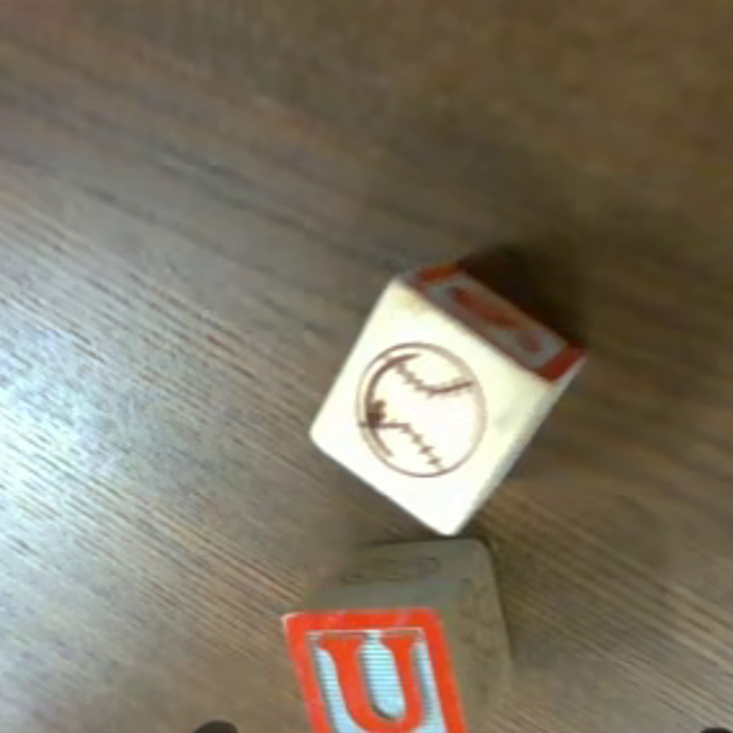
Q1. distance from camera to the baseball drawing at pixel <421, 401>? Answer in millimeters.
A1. approximately 129 millimeters

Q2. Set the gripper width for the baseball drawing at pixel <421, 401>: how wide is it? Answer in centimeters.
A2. approximately 2.0 centimeters

